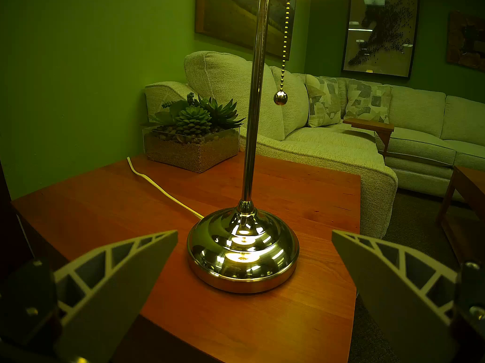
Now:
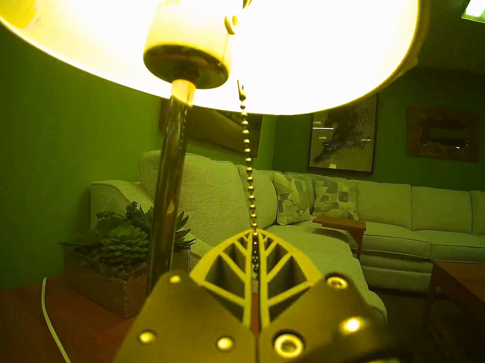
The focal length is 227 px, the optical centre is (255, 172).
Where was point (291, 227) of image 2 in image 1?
[321, 129]
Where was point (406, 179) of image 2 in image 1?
[443, 87]
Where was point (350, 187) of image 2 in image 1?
[384, 91]
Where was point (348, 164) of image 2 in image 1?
[384, 69]
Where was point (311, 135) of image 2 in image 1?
[347, 37]
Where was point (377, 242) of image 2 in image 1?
[403, 145]
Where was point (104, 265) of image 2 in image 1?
[180, 135]
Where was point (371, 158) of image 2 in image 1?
[408, 63]
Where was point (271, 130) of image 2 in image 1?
[303, 32]
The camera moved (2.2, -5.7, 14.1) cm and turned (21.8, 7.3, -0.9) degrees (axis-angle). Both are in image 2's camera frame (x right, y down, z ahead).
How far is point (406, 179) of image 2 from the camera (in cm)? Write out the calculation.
Match in image 1: (443, 87)
Lens distortion: too large to triangulate
Depth by eye ≈ 248.4 cm
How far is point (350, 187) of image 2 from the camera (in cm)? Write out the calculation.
Match in image 1: (384, 91)
Lens distortion: too large to triangulate
Depth by eye ≈ 227.1 cm
